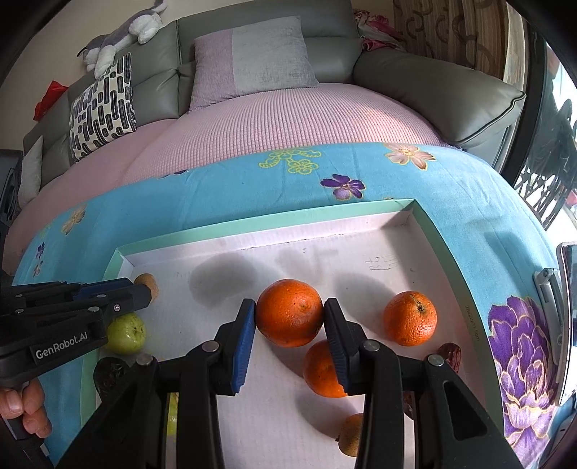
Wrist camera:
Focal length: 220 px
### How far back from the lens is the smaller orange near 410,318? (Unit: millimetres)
approximately 110 millimetres

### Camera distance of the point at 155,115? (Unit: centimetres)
approximately 68.4 centimetres

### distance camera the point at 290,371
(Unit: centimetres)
approximately 12.7 centimetres

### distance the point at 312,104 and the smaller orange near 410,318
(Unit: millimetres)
approximately 453 millimetres

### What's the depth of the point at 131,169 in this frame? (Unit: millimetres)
approximately 387 millimetres

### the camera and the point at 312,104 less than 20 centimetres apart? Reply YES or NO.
NO

